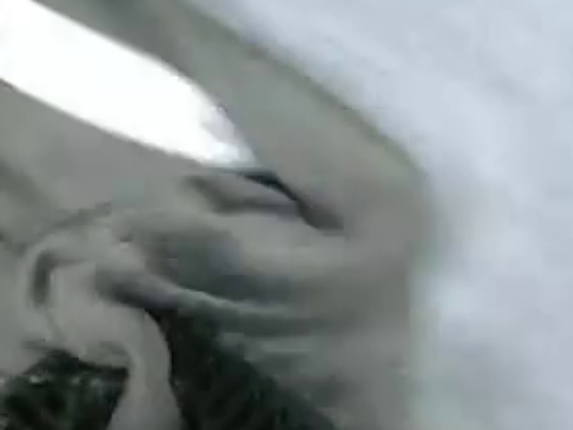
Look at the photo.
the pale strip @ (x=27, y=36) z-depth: 5 inches.
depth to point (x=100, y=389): 5 inches.
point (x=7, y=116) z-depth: 5 inches.
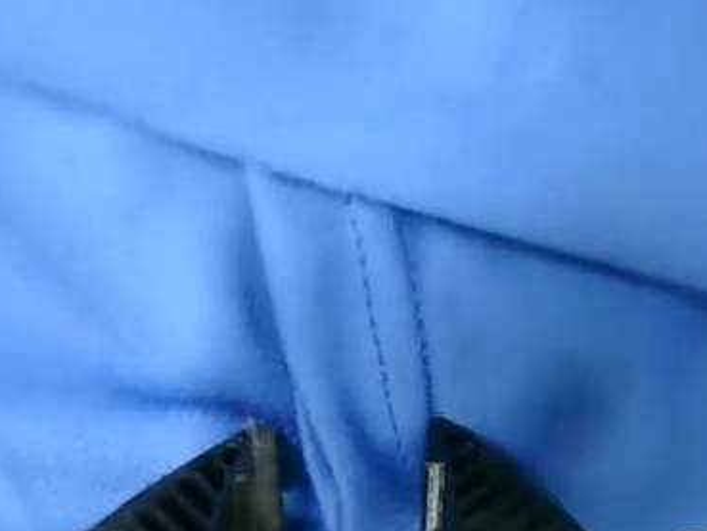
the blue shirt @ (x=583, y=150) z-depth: 5 inches.
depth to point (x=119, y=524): 4 inches.
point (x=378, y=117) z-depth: 5 inches.
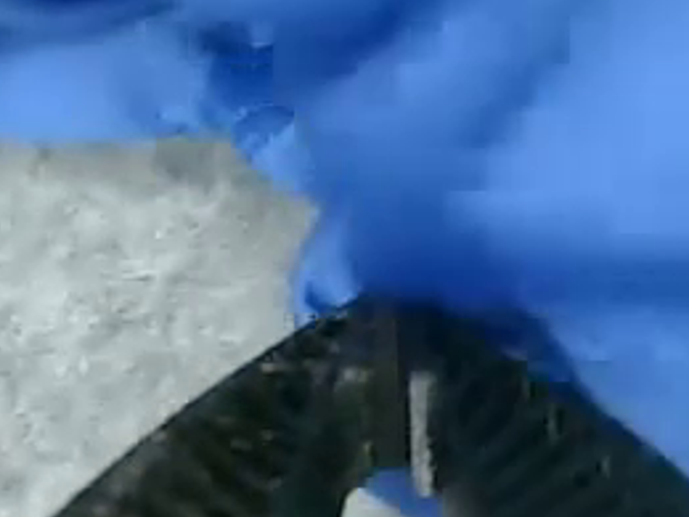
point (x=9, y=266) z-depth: 6 inches.
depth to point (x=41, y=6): 6 inches.
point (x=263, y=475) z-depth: 4 inches.
